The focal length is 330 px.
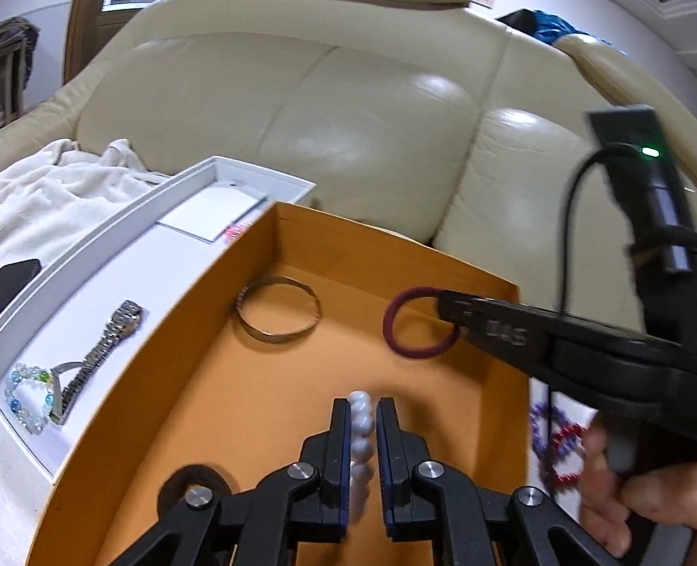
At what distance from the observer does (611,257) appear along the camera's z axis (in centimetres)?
30.1

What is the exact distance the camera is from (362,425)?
119mm

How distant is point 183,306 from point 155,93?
455mm

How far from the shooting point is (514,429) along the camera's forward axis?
0.496ft

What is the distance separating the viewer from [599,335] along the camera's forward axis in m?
0.065

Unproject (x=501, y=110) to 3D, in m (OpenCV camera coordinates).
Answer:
(0.215, -0.258, 0.386)

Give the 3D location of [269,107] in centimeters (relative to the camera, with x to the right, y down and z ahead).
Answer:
(-10.2, -23.0, 36.8)

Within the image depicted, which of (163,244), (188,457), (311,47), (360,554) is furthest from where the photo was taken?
(311,47)

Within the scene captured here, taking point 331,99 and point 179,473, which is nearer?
point 179,473

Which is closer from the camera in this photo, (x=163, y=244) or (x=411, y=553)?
(x=411, y=553)

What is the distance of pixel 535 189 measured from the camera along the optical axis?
0.338 m

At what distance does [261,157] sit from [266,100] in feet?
0.290

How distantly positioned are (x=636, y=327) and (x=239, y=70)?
644 mm

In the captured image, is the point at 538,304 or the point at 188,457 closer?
the point at 188,457

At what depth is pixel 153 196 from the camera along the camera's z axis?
0.273m

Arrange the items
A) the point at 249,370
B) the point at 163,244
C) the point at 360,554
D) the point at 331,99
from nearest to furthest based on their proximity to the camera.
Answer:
the point at 360,554 < the point at 249,370 < the point at 163,244 < the point at 331,99

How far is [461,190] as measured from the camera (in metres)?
0.373

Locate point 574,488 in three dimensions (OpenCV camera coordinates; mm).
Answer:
(177, 153, 168)

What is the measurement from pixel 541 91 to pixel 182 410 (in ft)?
1.994

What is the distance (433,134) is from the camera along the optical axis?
369mm

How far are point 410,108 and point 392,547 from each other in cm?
44.1

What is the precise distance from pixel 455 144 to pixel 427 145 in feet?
0.128

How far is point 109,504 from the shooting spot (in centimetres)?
10.7
